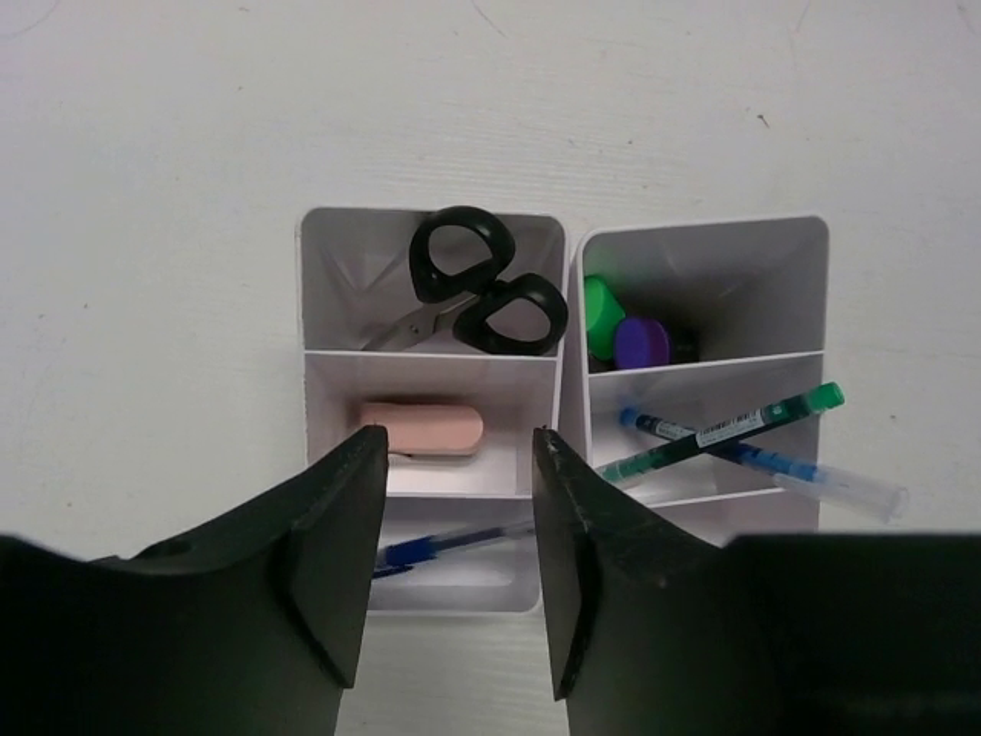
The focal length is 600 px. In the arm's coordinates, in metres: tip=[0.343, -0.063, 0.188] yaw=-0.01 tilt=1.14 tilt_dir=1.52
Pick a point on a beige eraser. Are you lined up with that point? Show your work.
Beige eraser: at (420, 428)
Going straight down, the gripper lands at: (443, 487)
Gap right in the picture ≈ -0.012 m
Gap up in the picture ≈ 0.025 m
Picture right, in the arm's axes = (cos(yaw), sin(yaw)) = (cos(-0.01), sin(-0.01)) = (1.000, -0.010)
Picture up, in the arm's axes = (-sin(yaw), cos(yaw)) = (0.010, 1.000)
Move = gap right × picture right + gap up × picture up = -0.012 × (1.000, -0.010) + 0.025 × (0.010, 1.000) = (-0.012, 0.025) m
New position = tip + move = (0.343, -0.063) + (-0.012, 0.025) = (0.331, -0.038) m
Distance to move = √((-0.012)² + 0.025²) = 0.028 m
Lined up (within 0.02 m)? 0.028 ≥ 0.02, so no
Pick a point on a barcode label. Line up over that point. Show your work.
Barcode label: at (747, 422)
Going straight down, the gripper lands at: (443, 487)
Gap right in the picture ≈ 0.121 m
Gap up in the picture ≈ 0.019 m
Picture right, in the arm's axes = (cos(yaw), sin(yaw)) = (cos(-0.01), sin(-0.01)) = (1.000, -0.010)
Picture up, in the arm's axes = (-sin(yaw), cos(yaw)) = (0.010, 1.000)
Move = gap right × picture right + gap up × picture up = 0.121 × (1.000, -0.010) + 0.019 × (0.010, 1.000) = (0.121, 0.018) m
New position = tip + move = (0.343, -0.063) + (0.121, 0.018) = (0.464, -0.045) m
Distance to move = √(0.121² + 0.018²) = 0.122 m
Lined up to begin with (within 0.02 m)? 0.122 ≥ 0.02, so no
